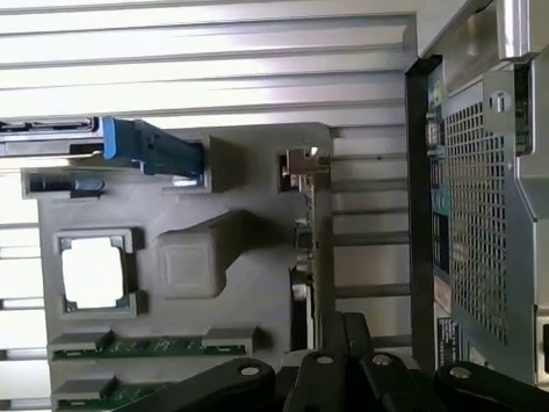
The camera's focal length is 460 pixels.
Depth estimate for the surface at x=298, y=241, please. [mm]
Around 271 mm.
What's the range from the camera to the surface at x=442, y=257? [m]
Somewhere near 0.292 m.
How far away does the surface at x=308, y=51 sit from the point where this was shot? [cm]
Maybe 33.5 cm.
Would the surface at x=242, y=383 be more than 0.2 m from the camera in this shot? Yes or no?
No
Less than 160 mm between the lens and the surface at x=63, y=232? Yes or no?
No
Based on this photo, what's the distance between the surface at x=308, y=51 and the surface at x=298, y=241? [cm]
Straight line: 15.0 cm.
